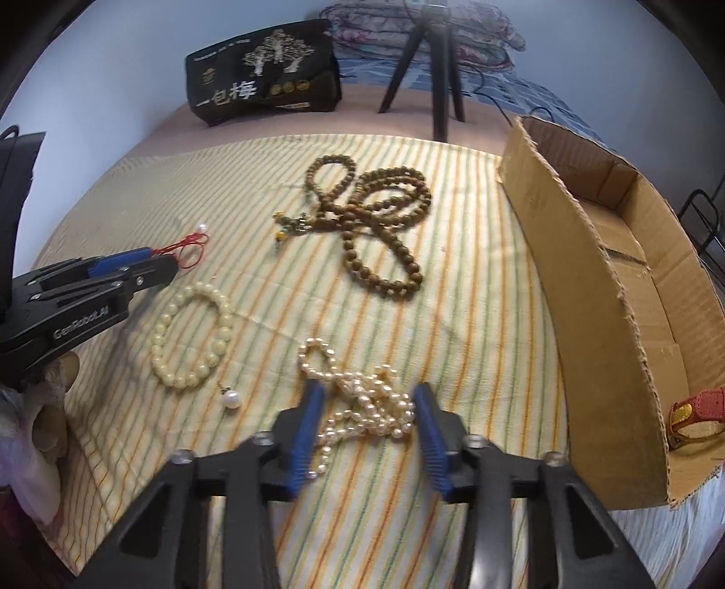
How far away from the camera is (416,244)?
162mm

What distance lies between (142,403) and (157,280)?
7.8 centimetres

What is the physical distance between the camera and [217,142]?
0.885 ft

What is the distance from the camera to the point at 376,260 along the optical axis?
156mm

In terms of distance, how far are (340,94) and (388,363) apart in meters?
0.399

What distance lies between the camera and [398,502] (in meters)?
0.095

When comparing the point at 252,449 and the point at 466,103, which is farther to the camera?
the point at 466,103

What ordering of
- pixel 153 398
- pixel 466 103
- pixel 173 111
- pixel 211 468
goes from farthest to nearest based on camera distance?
pixel 173 111, pixel 466 103, pixel 153 398, pixel 211 468

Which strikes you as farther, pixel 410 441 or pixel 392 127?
pixel 392 127

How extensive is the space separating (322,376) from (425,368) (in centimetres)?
4.7

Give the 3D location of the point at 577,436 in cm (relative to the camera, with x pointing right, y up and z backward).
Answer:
(10.1, -5.8, -9.4)

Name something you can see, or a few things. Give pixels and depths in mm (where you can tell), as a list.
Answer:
- cream bead bracelet [193,335]
- open cardboard box [603,290]: 80 mm
- brown wooden bead string [376,222]

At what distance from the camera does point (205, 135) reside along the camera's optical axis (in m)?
0.293

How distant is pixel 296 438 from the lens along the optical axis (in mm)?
78

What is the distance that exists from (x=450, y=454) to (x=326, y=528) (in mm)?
65

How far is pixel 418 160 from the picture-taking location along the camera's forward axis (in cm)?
21.6

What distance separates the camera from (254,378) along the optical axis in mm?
122

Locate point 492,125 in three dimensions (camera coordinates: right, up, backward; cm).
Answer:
(18.1, 26.6, -29.5)
